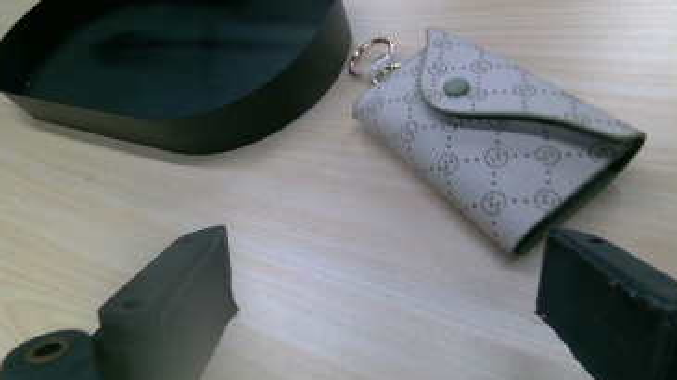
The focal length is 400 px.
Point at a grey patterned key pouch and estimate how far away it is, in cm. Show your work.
Location: (516, 149)
Endpoints: (441, 189), (539, 78)
Span in pixels = √((539 - 441)² + (189 - 78)²) = 148 px
Actual span ≈ 6.0 cm
Distance = focal length × actual span / span in pixels = 400 × 6.0 / 148 = 16.2 cm
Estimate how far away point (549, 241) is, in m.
0.091
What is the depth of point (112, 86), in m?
0.293
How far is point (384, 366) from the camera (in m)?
0.144
